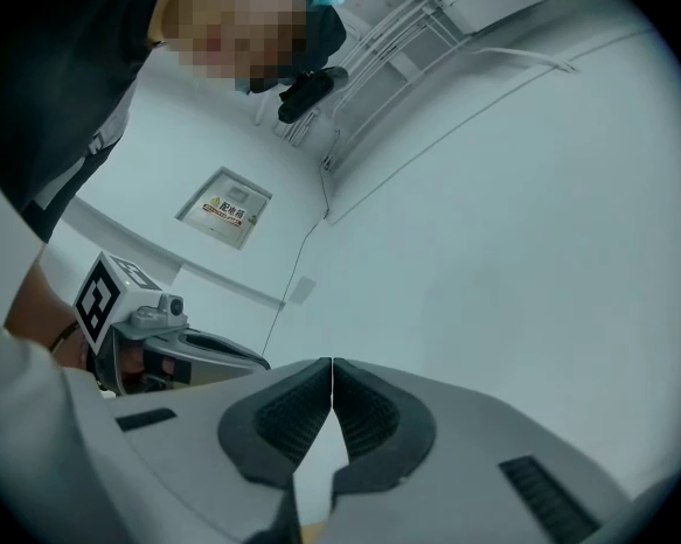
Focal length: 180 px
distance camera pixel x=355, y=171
It's about 56.0 in away.
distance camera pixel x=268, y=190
It's about 48.9 in away.
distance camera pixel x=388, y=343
It's about 19.6 in away.
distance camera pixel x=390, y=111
It's about 46.6 in away.
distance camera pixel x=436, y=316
It's about 16.4 in away.
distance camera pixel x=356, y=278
It's about 30.2 in away.
